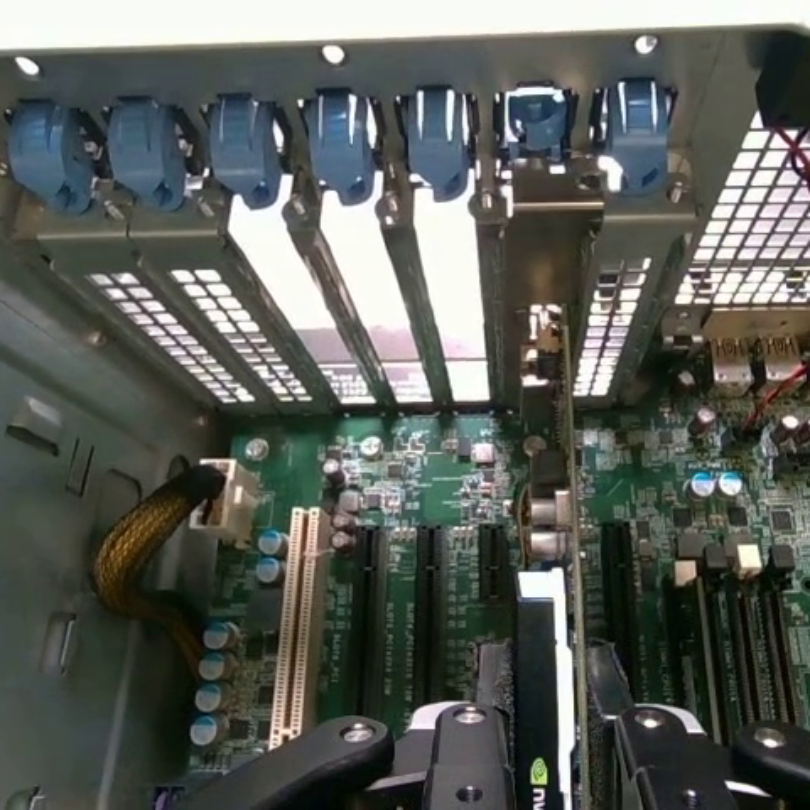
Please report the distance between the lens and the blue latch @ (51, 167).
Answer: I'd estimate 0.134 metres.
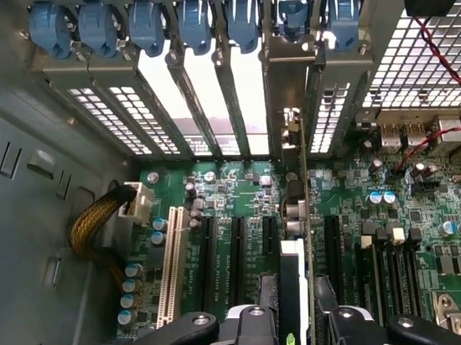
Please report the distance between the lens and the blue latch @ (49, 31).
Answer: I'd estimate 0.133 metres.
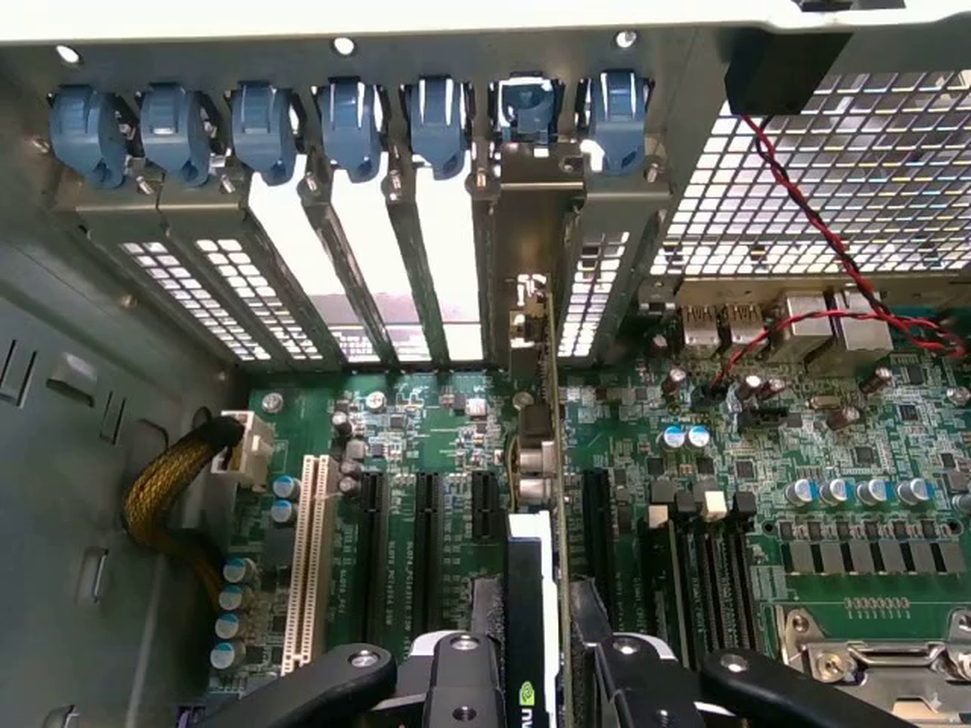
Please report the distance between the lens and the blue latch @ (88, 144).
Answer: I'd estimate 0.134 metres.
